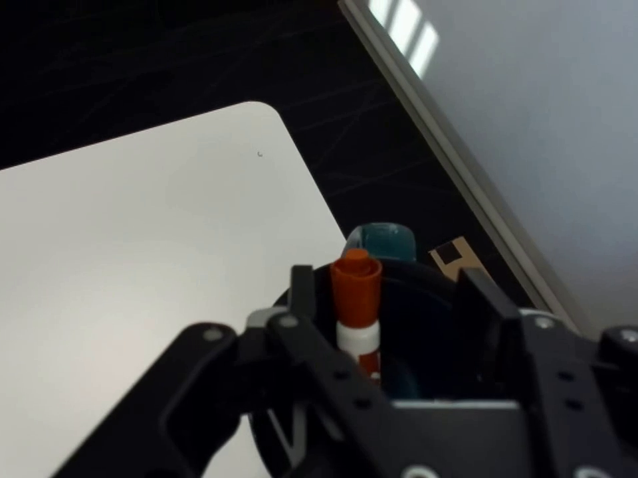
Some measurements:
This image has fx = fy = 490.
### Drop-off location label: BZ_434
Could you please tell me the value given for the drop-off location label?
BZ_434

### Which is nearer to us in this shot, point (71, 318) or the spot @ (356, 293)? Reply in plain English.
Of the spot @ (356, 293) and point (71, 318), the one nearer the lens is the spot @ (356, 293).

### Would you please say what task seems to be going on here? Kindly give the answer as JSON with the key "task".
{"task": "a gripper seems to be picking up or placing an orange and white object at a dark round container"}

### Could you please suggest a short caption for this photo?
Gripper at work beside a white table

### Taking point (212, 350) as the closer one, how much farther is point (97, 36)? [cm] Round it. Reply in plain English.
The camera's distance to point (97, 36) is greater than its distance to point (212, 350) by 122 centimetres.

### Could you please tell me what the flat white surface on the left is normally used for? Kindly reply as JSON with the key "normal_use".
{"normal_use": "holding or supporting objects, as a table or work surface"}

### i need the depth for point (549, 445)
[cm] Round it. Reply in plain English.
The range from the camera to point (549, 445) is 8 centimetres.

